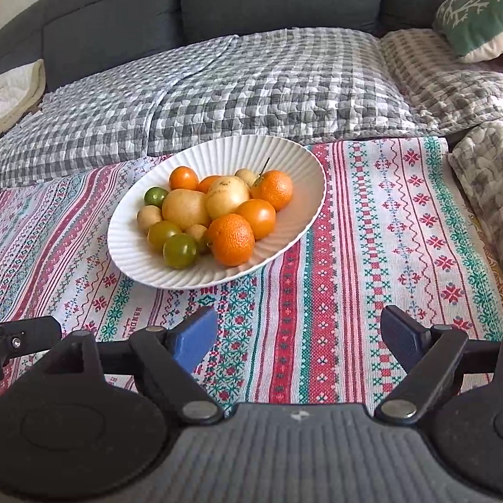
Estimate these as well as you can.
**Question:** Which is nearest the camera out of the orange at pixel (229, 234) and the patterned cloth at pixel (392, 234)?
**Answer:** orange

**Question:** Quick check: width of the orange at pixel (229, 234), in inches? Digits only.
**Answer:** 1.3

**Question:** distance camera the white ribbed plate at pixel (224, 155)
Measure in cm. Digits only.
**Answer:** 36.4

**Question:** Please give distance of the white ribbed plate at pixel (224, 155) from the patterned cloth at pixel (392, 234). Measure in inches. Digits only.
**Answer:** 8.0

